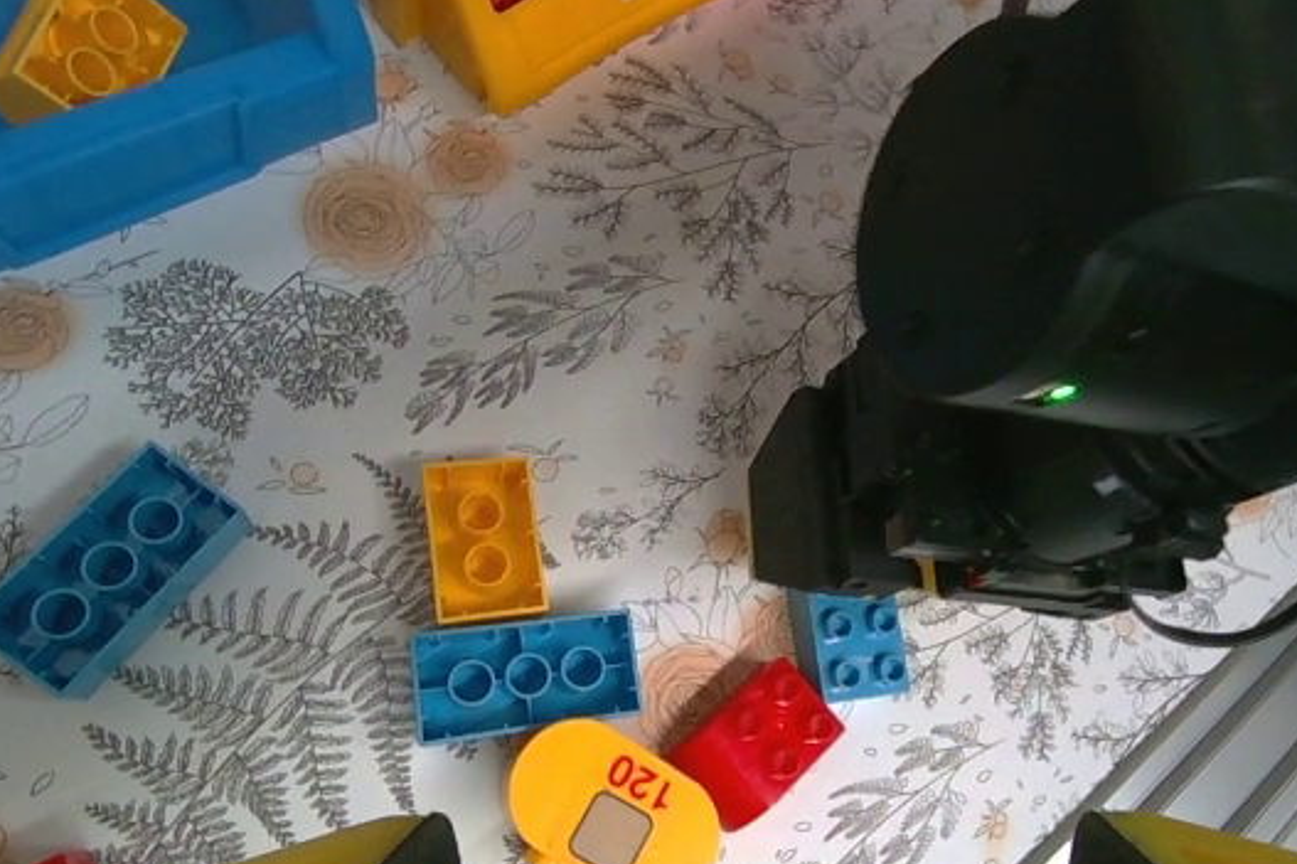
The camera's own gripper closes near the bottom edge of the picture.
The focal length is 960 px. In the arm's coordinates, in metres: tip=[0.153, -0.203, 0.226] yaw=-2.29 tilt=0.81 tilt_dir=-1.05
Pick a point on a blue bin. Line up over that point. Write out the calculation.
Blue bin: pixel (276, 70)
Spot straight below the gripper: (544, 830)
Error right in the image ≈ -0.087 m
Error up in the image ≈ 0.203 m
Image right, in the arm's axes = (cos(yaw), sin(yaw)) = (cos(-2.29), sin(-2.29)) = (-0.659, -0.752)
Image up, in the arm's axes = (-sin(yaw), cos(yaw)) = (0.752, -0.659)
Move = error right × image right + error up × image up = -0.087 × (-0.659, -0.752) + 0.203 × (0.752, -0.659) = (0.210, -0.068) m
Target = tip + move = (0.153, -0.203) + (0.210, -0.068) = (0.363, -0.271) m
Distance to move = √(0.210² + (-0.068)²) = 0.221 m
Lined up before the move (within 0.02 m)? 0.221 ≥ 0.02, so no
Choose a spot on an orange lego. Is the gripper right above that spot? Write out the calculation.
Orange lego: pixel (483, 532)
Spot straight below the gripper: (544, 830)
Error right in the image ≈ -0.021 m
Error up in the image ≈ 0.084 m
Image right, in the arm's axes = (cos(yaw), sin(yaw)) = (cos(-2.29), sin(-2.29)) = (-0.659, -0.752)
Image up, in the arm's axes = (-sin(yaw), cos(yaw)) = (0.752, -0.659)
Move = error right × image right + error up × image up = -0.021 × (-0.659, -0.752) + 0.084 × (0.752, -0.659) = (0.077, -0.040) m
Target = tip + move = (0.153, -0.203) + (0.077, -0.040) = (0.230, -0.243) m
Distance to move = √(0.077² + (-0.040)²) = 0.087 m
Lined up (within 0.02 m)? 0.087 ≥ 0.02, so no
